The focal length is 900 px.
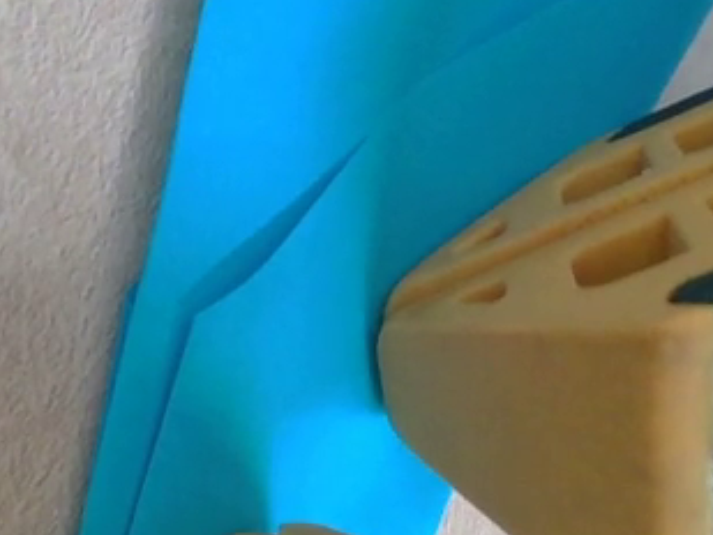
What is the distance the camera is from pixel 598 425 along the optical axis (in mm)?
78

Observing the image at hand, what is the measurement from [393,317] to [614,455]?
2.9cm

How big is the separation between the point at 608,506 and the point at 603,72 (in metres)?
0.063

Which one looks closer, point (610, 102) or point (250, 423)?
point (250, 423)

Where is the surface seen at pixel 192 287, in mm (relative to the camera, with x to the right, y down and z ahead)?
(-15, 2, 83)

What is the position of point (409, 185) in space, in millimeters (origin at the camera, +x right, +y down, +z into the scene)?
(6, -9, 101)

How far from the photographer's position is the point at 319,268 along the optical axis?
92 mm

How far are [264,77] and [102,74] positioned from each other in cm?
1.6

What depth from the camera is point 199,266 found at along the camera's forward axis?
83 mm

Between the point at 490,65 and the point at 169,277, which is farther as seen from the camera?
the point at 490,65

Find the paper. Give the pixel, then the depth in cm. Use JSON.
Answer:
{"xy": [388, 109], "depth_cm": 9.5}

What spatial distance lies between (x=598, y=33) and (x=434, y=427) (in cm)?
5.8

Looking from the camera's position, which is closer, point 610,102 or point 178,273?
point 178,273

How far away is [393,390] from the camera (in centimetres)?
10.0

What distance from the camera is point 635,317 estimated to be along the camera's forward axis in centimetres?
7.3

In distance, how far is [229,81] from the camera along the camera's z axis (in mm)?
82

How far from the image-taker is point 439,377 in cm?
9.3

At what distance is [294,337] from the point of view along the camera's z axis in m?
0.091
